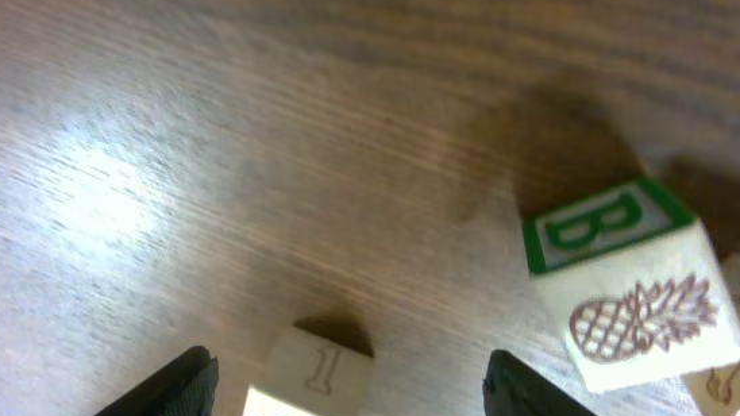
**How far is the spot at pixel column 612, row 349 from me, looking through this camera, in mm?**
Its depth is about 87 mm.

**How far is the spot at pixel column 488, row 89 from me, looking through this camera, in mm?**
Its depth is about 104 mm.

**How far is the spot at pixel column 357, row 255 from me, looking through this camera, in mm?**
Its depth is about 129 mm.

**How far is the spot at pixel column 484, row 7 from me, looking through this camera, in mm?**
Its depth is about 98 mm.

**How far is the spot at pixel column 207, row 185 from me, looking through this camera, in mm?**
Its depth is about 131 mm.

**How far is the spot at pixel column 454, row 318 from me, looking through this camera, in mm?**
Its depth is about 129 mm.

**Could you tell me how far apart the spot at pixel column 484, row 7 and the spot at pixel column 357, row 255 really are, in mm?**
The distance is about 72 mm.

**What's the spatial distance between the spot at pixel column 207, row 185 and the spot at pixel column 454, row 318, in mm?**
Around 84 mm, point to point.

